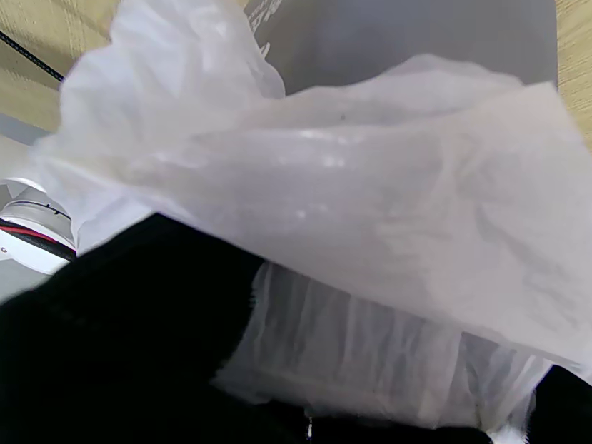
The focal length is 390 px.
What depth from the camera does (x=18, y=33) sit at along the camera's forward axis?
0.513 m

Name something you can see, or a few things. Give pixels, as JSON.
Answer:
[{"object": "garbage bag", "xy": [359, 208]}]

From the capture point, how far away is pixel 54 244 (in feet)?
1.156

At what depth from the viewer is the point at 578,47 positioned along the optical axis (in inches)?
11.31

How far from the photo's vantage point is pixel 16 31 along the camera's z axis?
0.511 m

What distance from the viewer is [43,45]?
1.708 feet

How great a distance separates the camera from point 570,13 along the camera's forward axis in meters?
0.264

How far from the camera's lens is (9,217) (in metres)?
0.340

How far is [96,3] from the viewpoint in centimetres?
41.5
